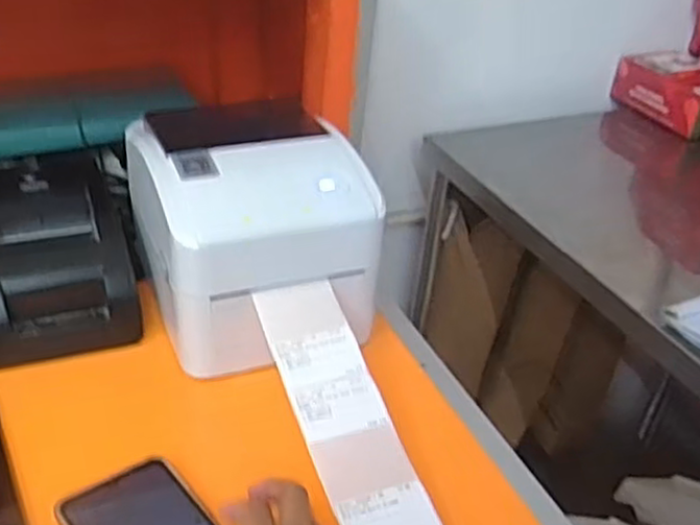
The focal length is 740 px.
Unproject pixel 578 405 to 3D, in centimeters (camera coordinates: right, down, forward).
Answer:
(45.1, 29.3, 148.3)

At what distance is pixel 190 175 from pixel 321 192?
0.322 ft

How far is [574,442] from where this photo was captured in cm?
151.4

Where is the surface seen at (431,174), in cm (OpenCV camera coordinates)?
(11.1, -11.8, 108.1)

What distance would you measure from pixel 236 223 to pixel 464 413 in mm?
229

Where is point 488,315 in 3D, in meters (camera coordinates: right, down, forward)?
(0.214, 0.091, 1.178)

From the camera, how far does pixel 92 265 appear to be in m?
0.588

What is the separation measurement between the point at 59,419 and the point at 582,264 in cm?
54.0

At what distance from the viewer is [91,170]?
654 millimetres

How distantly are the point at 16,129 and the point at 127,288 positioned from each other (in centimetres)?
23.8

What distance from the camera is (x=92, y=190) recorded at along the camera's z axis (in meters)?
0.643

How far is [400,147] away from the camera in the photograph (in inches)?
50.44

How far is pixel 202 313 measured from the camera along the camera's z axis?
1.808 feet

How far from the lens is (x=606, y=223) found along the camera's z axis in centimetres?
86.8

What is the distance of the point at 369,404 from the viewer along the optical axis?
509mm

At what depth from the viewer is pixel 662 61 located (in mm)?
1197
